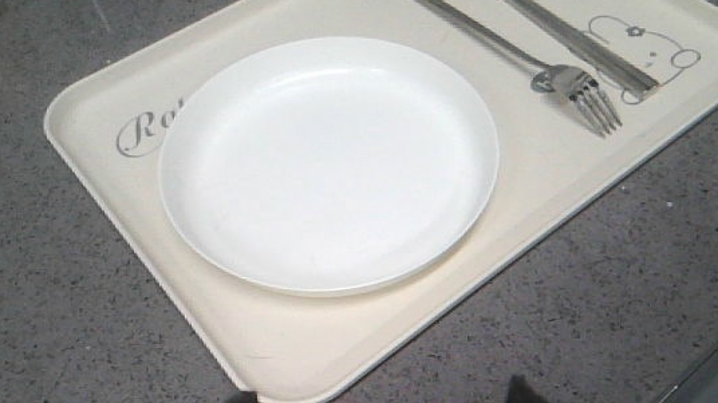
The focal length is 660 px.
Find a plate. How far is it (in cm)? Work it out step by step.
Location: (330, 164)
Opposite edges: (160, 166), (497, 166)
Span in the image = 497 - 160 = 337 px
True span ≈ 18.3 cm
Depth = focal length · true span / span in the image = 660 · 18.3 / 337 = 35.8 cm
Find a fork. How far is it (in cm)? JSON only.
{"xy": [568, 82], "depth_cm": 39.4}
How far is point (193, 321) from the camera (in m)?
0.314
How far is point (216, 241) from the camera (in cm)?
34.6
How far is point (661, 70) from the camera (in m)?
0.404
